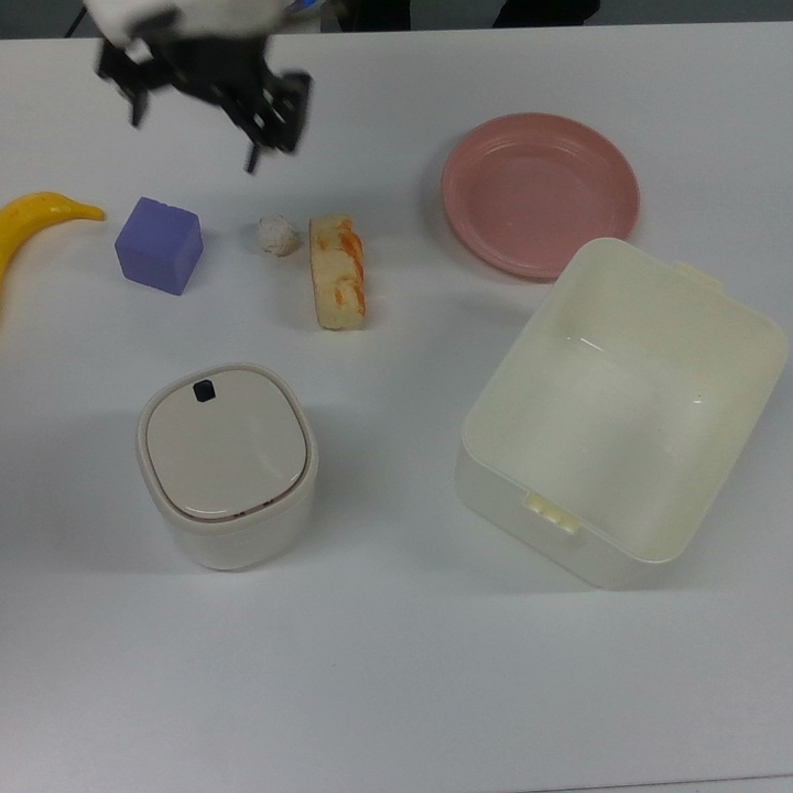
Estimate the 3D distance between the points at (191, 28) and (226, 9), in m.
0.036
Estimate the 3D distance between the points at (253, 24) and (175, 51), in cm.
5.4
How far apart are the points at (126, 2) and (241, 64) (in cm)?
10.3
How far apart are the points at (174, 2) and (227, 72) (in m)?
0.079
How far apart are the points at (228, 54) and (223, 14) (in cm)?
4.3
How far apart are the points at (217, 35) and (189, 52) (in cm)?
2.5
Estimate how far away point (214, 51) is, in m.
0.604
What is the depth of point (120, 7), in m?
0.537
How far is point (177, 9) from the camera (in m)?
0.553
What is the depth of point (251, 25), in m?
0.594
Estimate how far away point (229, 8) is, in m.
0.562
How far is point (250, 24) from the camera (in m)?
0.594
